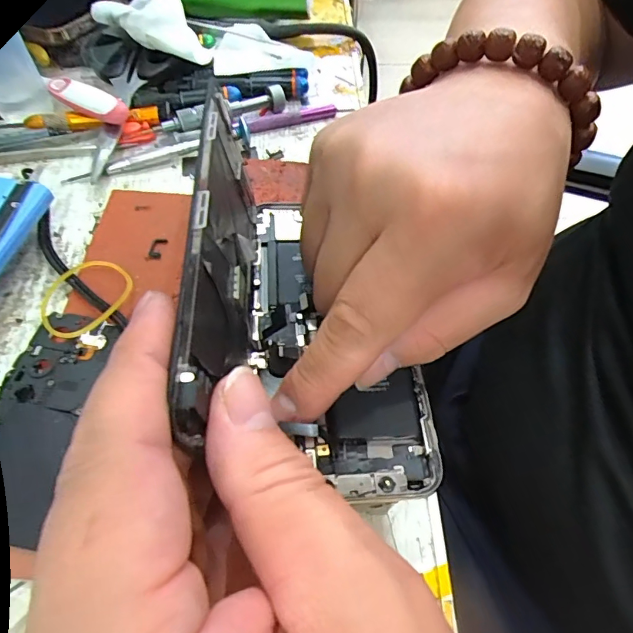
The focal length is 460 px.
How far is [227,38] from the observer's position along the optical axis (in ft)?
1.215

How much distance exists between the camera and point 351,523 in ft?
0.318

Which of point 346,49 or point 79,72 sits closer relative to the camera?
point 79,72

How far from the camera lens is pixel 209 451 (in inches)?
4.28

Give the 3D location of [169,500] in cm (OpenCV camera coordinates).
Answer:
(-2.6, 3.3, 8.3)

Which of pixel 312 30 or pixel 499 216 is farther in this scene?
pixel 312 30

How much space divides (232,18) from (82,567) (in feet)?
1.436

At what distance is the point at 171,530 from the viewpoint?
0.260ft

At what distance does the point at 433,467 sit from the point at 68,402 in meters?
0.155

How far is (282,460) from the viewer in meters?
0.106

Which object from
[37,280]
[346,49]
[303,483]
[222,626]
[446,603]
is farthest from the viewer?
[346,49]

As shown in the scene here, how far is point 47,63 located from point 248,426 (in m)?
0.364

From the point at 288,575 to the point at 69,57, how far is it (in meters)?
0.413

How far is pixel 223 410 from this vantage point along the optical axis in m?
0.112

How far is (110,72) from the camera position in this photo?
331 mm

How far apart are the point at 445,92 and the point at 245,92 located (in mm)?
211

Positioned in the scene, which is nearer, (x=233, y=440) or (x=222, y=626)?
(x=222, y=626)

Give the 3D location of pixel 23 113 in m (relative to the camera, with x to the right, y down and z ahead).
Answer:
(-0.202, -0.140, 0.320)

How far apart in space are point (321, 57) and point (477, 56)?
8.95 inches

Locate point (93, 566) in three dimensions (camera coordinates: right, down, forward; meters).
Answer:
(-0.034, 0.038, 0.070)

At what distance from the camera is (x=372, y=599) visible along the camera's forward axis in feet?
0.278

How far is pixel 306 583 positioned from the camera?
0.087 m

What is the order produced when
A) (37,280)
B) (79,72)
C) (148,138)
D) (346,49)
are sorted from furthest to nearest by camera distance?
(346,49), (79,72), (148,138), (37,280)
